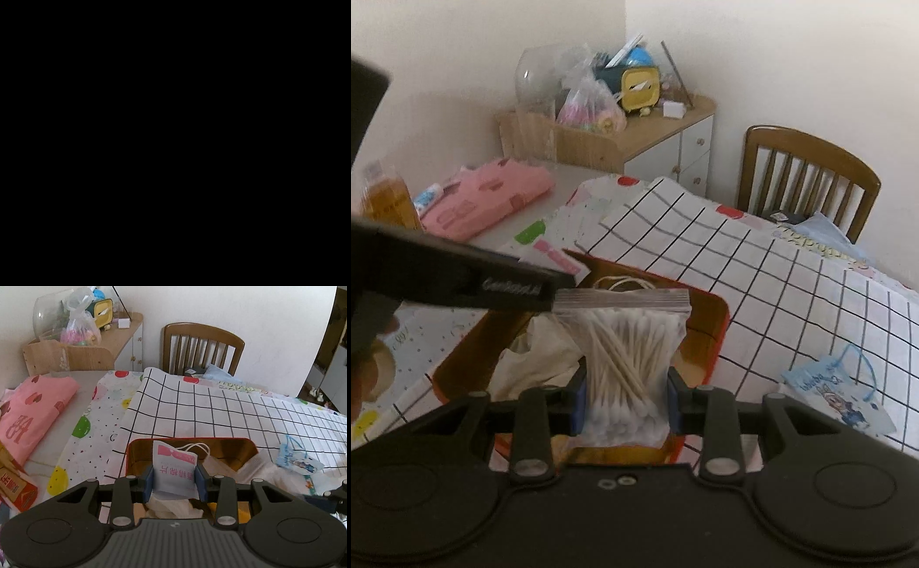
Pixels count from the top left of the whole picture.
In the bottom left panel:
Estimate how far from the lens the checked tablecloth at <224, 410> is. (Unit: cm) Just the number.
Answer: 38.8
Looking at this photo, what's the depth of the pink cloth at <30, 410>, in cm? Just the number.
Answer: 30.5
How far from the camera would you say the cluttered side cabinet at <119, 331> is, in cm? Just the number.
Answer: 67.0
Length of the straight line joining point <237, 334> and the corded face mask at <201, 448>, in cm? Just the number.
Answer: 98.4
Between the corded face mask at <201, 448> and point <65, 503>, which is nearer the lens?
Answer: point <65, 503>
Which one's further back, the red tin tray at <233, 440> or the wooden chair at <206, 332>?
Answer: wooden chair
